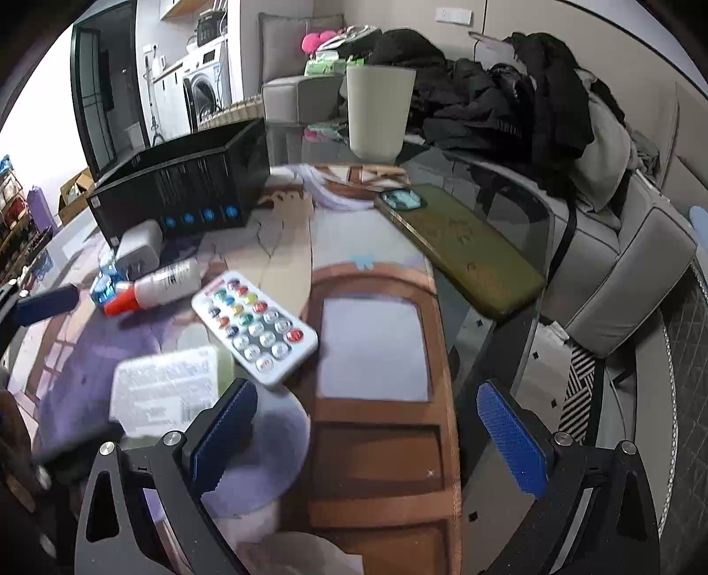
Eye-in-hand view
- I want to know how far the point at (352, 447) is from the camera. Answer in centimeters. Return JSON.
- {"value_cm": 11.3}
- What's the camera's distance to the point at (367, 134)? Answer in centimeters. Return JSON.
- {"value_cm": 29.4}
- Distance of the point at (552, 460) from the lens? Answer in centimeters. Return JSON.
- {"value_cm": 5.5}
